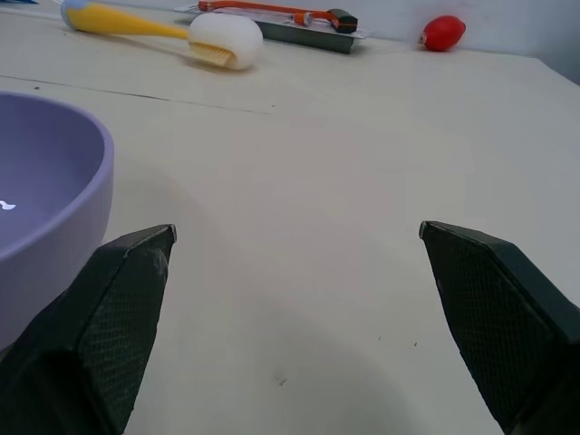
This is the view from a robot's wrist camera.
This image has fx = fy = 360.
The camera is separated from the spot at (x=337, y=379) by 12.2 centimeters.
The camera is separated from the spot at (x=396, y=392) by 11.7 centimeters.
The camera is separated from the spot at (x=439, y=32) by 58.8 centimeters.
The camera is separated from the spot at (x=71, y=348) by 5.4 centimeters.
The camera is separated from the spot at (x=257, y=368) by 12.3 centimeters.
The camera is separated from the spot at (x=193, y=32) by 36.1 centimeters.
